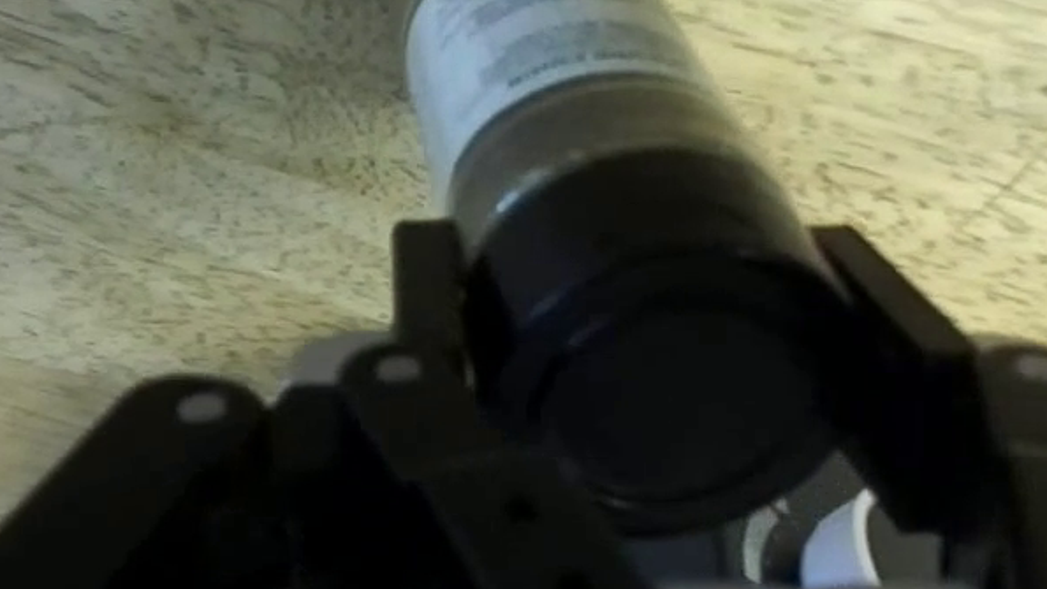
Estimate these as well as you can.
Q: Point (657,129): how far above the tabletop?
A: 7.4 centimeters
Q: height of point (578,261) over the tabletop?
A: 9.5 centimeters
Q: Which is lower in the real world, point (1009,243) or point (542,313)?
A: Point (1009,243)
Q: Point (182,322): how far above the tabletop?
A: 0.0 centimeters
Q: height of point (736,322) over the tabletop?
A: 9.9 centimeters
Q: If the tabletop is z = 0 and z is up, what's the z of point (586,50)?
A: 5.3 centimeters
